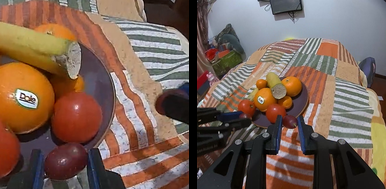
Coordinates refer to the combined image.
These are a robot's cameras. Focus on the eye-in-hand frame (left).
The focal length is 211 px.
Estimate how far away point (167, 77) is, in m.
0.262
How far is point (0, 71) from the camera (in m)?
0.176
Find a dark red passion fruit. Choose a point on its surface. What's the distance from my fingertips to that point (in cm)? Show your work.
Where the fingertips would meet: pixel (66, 156), depth: about 13.1 cm
Dark red passion fruit: pixel (65, 160), depth: about 12.9 cm
Forward = object depth - fingertip depth = 12.9 - 13.1 = -0.2 cm
Right of the fingertips: about -0.1 cm
Down from the fingertips: about 0.2 cm
Total distance = sqrt(forward^2 + right^2 + down^2) = sqrt((-0.2)^2 + (-0.1)^2 + 0.2^2) = 0.3 cm
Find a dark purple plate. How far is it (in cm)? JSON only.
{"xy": [100, 72], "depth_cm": 24.4}
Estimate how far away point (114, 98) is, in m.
0.221
